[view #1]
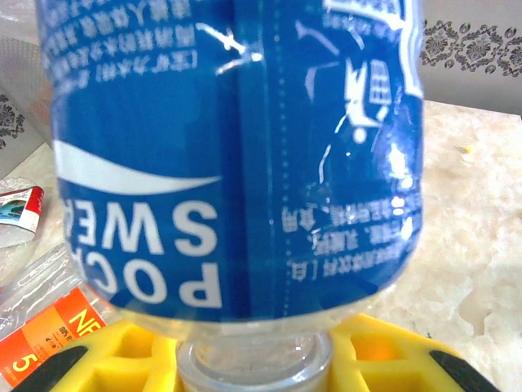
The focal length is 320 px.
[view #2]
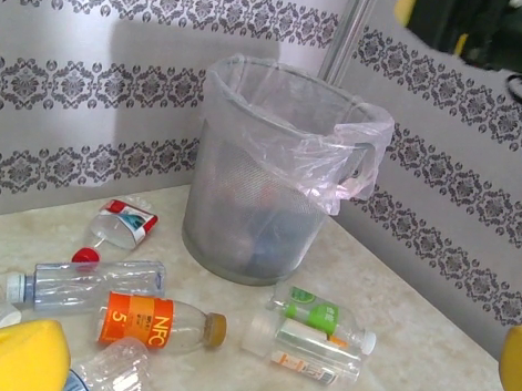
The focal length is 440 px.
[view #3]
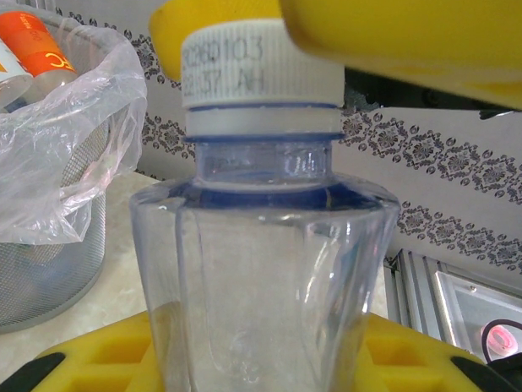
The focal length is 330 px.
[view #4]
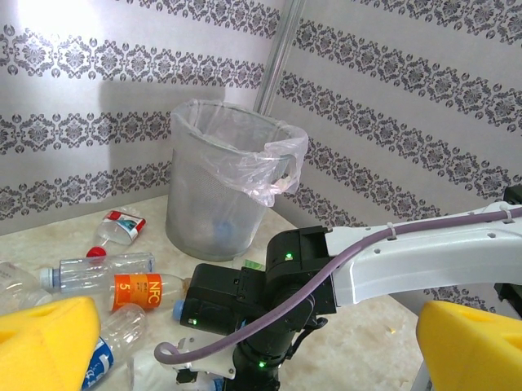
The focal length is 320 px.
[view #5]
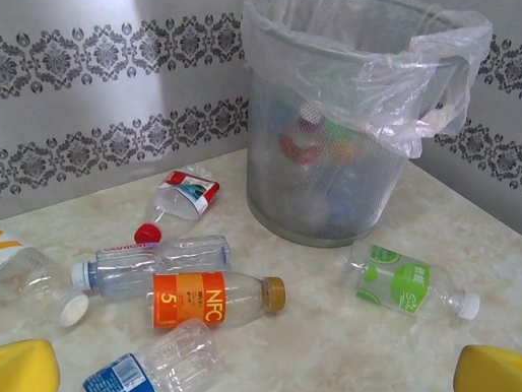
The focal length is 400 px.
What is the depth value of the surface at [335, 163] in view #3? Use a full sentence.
The distance from the camera to the surface at [335, 163] in view #3 is 58.2 cm.
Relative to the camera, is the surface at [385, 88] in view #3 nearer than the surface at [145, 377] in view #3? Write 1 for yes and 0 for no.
0
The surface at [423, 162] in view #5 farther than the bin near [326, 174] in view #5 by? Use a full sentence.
The range offset of the surface at [423, 162] in view #5 beyond the bin near [326, 174] in view #5 is 31.4 cm.
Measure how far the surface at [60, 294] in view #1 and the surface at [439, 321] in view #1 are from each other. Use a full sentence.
The straight-line distance between the surface at [60, 294] in view #1 and the surface at [439, 321] in view #1 is 37.6 cm.
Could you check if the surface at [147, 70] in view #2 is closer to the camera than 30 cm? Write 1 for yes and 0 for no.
0
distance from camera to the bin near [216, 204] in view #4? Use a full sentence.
The scene depth at the bin near [216, 204] in view #4 is 62.4 cm.
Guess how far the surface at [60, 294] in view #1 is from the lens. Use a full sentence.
The surface at [60, 294] in view #1 has a depth from the camera of 31.8 cm.
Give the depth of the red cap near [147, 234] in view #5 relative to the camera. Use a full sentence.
Looking through the camera, the red cap near [147, 234] in view #5 is about 49.9 cm away.
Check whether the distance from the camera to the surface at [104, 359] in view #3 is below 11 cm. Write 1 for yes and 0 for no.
1
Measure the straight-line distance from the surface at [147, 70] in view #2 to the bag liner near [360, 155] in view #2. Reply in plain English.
Straight-line distance, the surface at [147, 70] in view #2 to the bag liner near [360, 155] in view #2: 34.2 cm.
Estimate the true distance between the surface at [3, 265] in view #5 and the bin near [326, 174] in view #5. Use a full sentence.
The direct distance between the surface at [3, 265] in view #5 and the bin near [326, 174] in view #5 works out to 37.4 cm.
